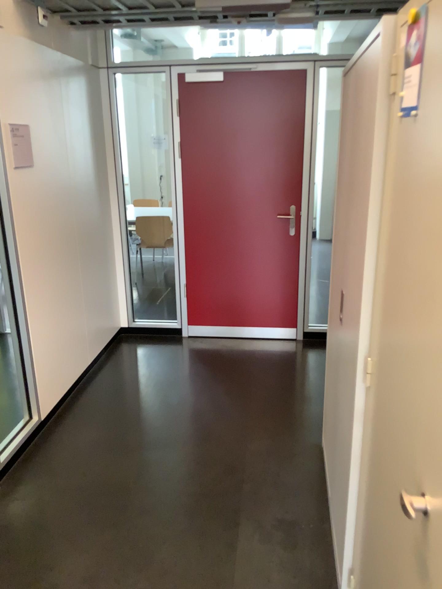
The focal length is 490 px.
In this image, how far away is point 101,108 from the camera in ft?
11.7

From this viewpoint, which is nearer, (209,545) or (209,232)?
(209,545)

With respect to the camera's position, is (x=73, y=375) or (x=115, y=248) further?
(x=115, y=248)

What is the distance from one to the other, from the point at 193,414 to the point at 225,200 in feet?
5.61

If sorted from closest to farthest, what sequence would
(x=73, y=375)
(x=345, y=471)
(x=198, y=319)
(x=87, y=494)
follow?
(x=345, y=471), (x=87, y=494), (x=73, y=375), (x=198, y=319)

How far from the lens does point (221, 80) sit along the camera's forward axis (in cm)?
360

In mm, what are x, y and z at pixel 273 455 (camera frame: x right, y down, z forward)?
(286, 889, 2582)

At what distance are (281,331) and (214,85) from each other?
2029 mm

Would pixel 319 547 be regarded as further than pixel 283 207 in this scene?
No

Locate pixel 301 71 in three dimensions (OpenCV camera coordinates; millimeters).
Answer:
(593, -1577, 3543)

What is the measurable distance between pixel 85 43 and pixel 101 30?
0.17 metres

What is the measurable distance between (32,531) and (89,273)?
1.83 meters

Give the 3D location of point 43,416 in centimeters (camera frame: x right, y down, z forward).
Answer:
(-102, 74, 281)

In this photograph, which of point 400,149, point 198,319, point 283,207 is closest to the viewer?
point 400,149

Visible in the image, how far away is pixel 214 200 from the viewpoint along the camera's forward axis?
386 cm

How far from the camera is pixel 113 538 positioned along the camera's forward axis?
205cm

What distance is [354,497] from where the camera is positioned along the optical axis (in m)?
1.52

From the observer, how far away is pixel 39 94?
2711 mm

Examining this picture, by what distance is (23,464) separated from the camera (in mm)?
2533

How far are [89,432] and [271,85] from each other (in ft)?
8.87

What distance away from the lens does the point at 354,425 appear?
5.08ft

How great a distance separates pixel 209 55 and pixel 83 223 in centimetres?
149

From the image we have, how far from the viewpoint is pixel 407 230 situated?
1.03m
